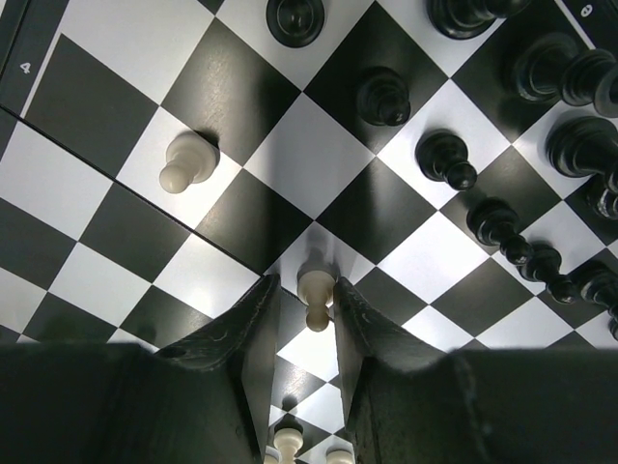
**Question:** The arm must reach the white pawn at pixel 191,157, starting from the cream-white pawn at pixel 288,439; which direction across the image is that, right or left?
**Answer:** Left

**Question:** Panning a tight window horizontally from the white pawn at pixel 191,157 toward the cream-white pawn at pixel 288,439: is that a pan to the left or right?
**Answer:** Right

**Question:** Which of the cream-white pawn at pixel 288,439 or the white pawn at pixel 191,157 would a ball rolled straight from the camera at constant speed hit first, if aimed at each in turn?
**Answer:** The white pawn

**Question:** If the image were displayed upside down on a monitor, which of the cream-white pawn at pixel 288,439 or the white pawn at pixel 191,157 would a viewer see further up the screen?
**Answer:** The cream-white pawn

